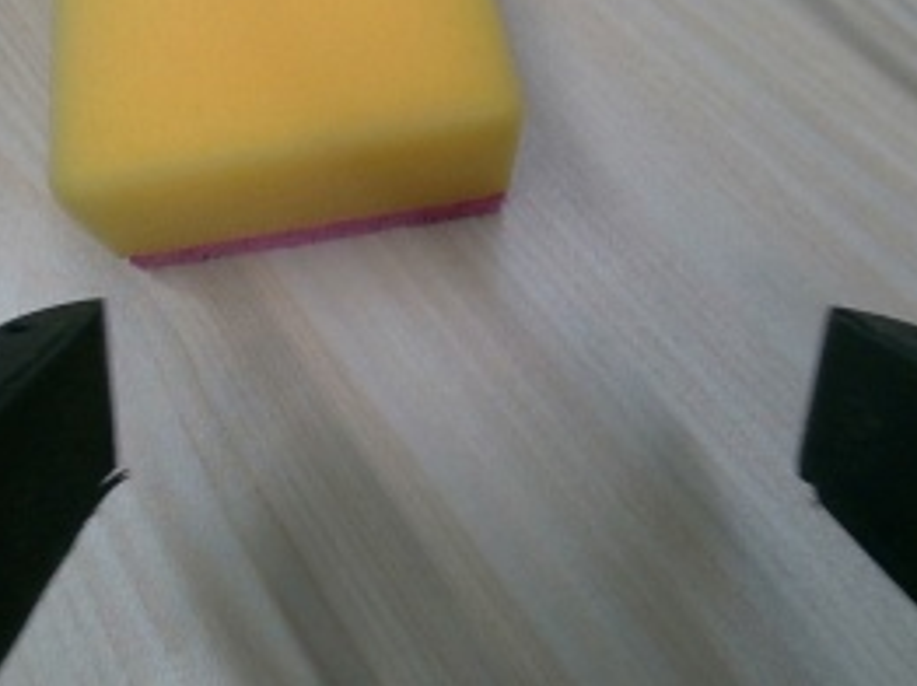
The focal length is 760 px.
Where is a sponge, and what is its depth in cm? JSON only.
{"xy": [285, 89], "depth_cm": 11.2}
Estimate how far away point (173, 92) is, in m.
0.11
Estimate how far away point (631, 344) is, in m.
0.13
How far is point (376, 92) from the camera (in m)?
0.11
